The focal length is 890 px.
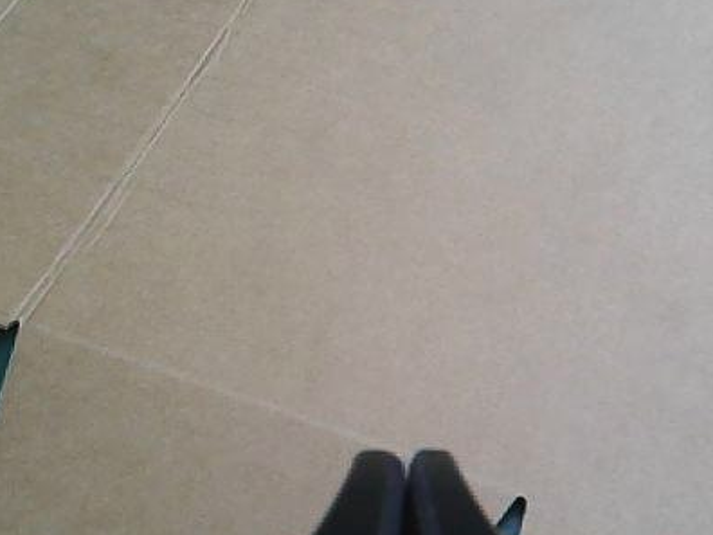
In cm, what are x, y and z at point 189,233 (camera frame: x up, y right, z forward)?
(1.2, -6.1, 32.9)

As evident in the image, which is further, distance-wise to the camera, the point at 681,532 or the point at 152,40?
the point at 152,40

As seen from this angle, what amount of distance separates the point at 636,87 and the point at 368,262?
136 mm

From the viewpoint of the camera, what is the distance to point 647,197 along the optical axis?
0.33 meters

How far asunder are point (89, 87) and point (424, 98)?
0.447 feet

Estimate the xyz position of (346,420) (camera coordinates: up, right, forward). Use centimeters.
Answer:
(-4.9, -0.3, 28.6)

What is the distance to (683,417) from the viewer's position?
0.924 ft

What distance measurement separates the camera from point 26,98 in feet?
1.20

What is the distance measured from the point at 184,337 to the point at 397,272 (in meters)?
0.08

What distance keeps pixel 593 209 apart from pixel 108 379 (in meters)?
0.18

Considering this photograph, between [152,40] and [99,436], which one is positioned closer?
[99,436]

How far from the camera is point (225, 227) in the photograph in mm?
329

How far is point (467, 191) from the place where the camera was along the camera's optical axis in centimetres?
33.3

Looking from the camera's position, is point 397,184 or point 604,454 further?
point 397,184

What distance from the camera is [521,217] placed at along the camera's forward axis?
0.33 metres

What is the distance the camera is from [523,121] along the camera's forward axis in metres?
0.35

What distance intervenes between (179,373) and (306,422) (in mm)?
47

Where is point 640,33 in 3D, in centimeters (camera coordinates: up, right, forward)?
(9.9, 12.0, 37.4)

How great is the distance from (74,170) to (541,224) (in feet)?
0.58

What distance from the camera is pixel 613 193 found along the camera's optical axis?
33.0 cm

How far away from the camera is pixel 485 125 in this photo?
1.150 feet
